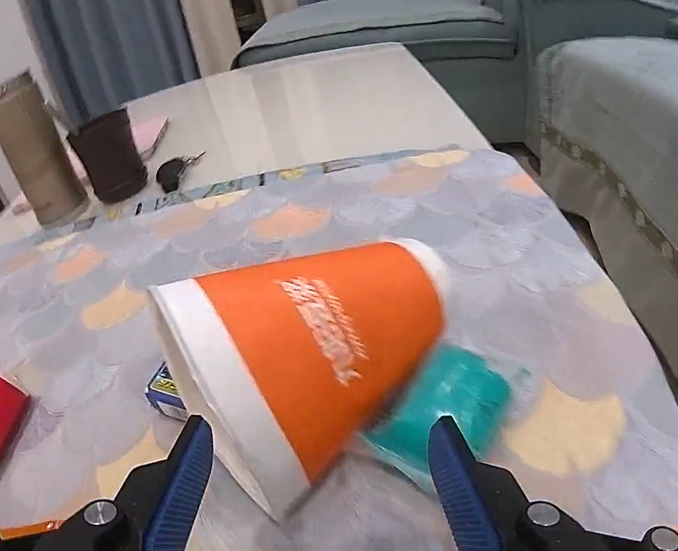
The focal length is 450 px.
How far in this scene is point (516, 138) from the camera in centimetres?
115.7

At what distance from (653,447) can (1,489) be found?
336 millimetres

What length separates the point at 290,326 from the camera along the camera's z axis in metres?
0.156

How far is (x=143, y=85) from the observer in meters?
2.007

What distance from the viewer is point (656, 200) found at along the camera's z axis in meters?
0.538

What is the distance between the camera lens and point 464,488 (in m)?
0.086

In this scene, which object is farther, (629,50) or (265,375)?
(629,50)

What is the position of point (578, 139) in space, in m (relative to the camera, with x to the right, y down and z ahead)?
(0.476, -0.281, 0.769)

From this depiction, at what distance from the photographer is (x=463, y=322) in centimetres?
22.5

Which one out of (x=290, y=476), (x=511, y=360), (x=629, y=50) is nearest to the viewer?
(x=290, y=476)

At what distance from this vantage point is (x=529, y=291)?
23.3 centimetres

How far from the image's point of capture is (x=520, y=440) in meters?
0.167

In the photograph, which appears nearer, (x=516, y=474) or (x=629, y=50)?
(x=516, y=474)

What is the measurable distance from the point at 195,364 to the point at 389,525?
9.4 centimetres

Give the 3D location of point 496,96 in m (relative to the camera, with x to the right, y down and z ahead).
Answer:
(0.421, -0.487, 1.076)

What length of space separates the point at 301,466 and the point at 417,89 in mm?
545

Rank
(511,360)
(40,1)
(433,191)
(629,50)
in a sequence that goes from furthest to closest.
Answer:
1. (40,1)
2. (629,50)
3. (433,191)
4. (511,360)

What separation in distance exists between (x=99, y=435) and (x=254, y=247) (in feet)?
0.547

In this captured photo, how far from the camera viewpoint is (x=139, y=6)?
174.0 centimetres

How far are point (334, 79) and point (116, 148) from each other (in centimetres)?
38.6

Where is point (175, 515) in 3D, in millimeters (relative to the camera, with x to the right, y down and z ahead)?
(-34, 50, 79)

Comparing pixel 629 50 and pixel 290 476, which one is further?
pixel 629 50

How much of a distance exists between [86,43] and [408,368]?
2.452m
